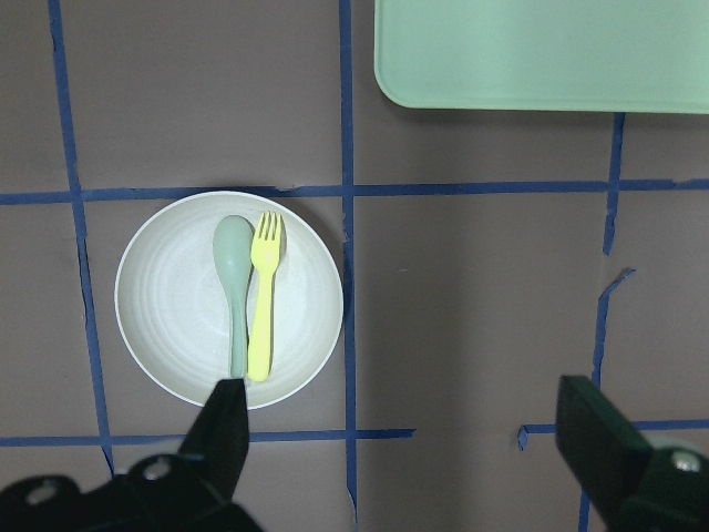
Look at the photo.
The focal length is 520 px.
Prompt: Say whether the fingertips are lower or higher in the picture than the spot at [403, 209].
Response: The fingertips are lower in the picture.

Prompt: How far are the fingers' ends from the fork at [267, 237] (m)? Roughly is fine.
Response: Measured from the fingertips, the fork at [267, 237] is 0.31 m away.

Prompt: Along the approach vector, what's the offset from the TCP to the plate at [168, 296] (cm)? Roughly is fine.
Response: Depth-wise, along the approach, the plate at [168, 296] lies in front of the fingers by 31 cm.

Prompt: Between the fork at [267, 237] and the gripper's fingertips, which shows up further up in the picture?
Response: In the picture, the fork at [267, 237] appears further up.

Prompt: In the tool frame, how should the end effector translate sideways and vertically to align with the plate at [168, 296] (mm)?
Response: The in-plane displacement from the gripper axis to the plate at [168, 296] amounts to 197 mm left and 56 mm down.

